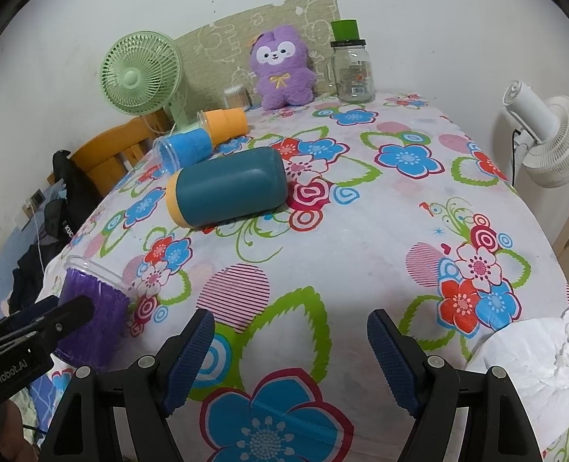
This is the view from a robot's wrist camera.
How far into the scene is the point at (252, 366), counting from the camera? Round it.
13 centimeters

Looking at this photo, what's the depth of the point at (228, 303)? Round it.
16 centimeters

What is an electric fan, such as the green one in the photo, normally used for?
Circulating air for cooling

How much distance separates the camera from the orange cup located at (224, 123)? Round it.
38 centimeters

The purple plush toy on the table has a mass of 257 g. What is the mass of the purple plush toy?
257 g

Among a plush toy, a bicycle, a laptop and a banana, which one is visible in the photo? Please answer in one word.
Plush

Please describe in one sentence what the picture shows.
The picture shows a table with a floral covering on which several colourful containers, a purple plush toy and a glass jar are placed, with electric fans nearby and black gripper fingers in the foreground.

The blue cup located at (185, 148) — depth? Round it.
33 centimeters

